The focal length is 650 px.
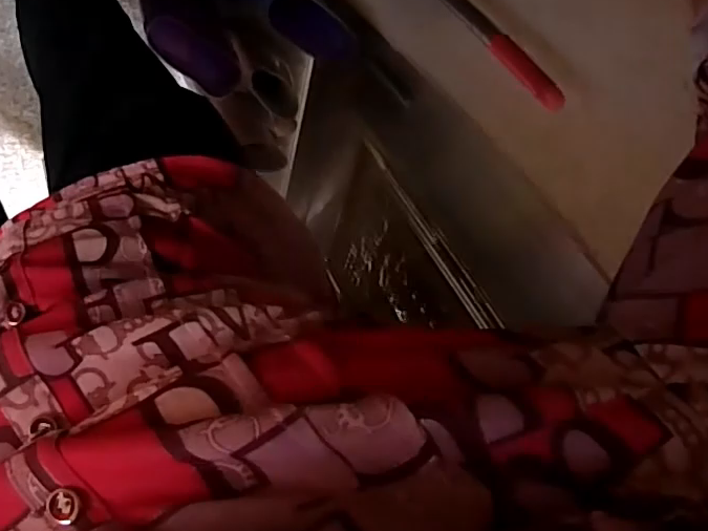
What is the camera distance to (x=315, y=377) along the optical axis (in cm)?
20.5

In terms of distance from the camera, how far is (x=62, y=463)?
0.593ft

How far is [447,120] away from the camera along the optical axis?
967 millimetres

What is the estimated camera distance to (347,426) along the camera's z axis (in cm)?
17.4

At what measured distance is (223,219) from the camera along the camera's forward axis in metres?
0.383

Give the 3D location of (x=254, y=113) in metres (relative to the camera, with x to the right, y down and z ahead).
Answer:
(-0.180, -0.278, 1.153)

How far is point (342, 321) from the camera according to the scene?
0.853 feet

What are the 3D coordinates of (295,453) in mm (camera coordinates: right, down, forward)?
(-14, 53, 176)

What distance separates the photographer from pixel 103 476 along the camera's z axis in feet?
0.592

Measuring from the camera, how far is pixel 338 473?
17.6cm

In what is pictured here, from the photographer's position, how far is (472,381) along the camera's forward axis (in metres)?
0.195
